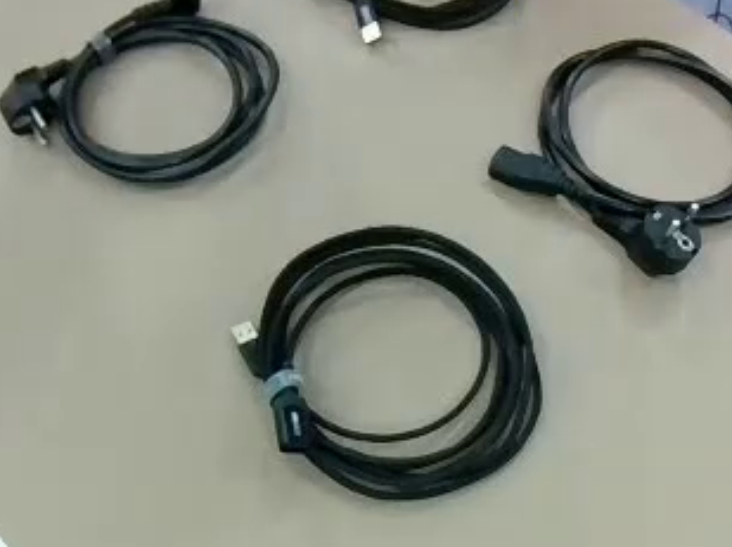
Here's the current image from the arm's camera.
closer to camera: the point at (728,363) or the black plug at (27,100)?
The point at (728,363) is closer.

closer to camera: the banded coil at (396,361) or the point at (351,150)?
The banded coil at (396,361) is closer.

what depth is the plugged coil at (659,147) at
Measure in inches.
It's roughly 21.4 inches from the lens.

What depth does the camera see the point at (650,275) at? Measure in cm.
Approximately 49.3 centimetres.

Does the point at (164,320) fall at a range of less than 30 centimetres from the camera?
nope

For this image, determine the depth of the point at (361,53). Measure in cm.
It's roughly 59.2 centimetres from the lens.

